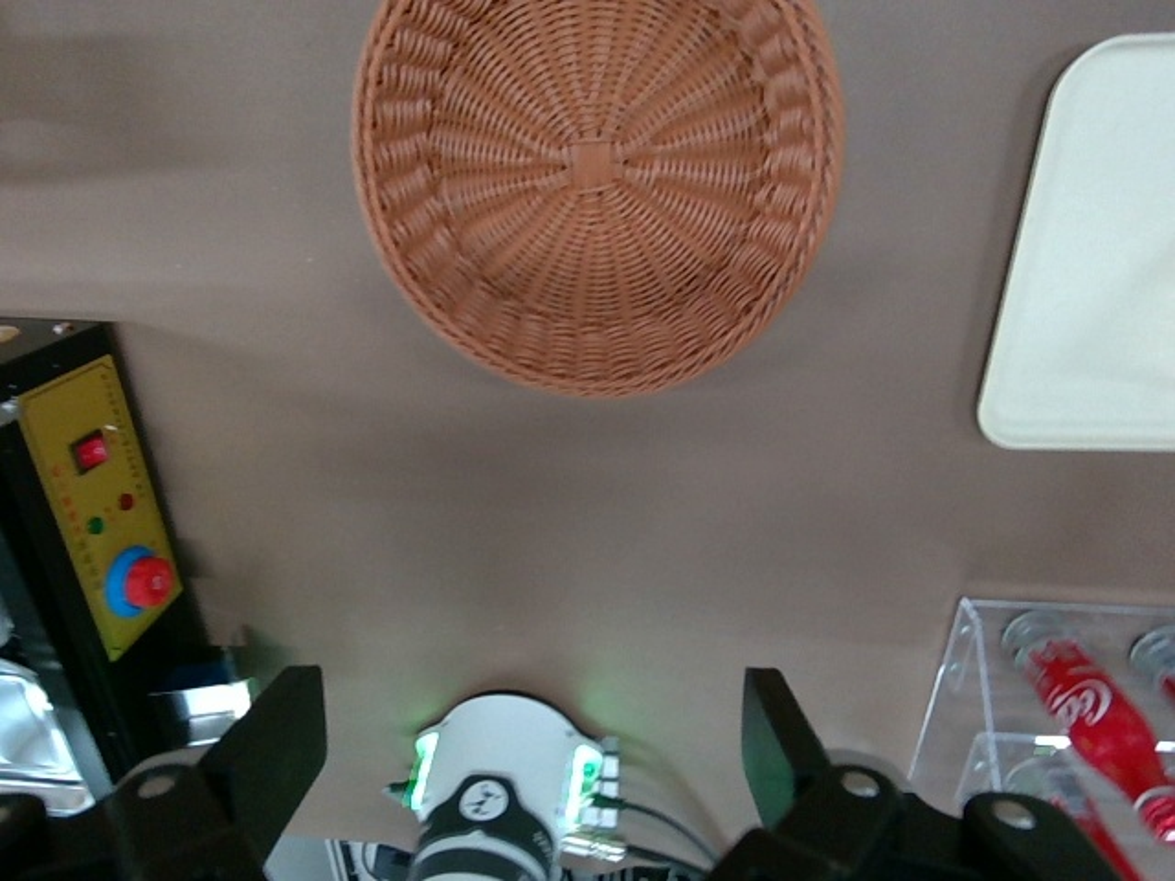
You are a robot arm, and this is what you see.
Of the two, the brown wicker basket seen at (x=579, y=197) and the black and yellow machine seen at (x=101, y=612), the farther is the black and yellow machine.
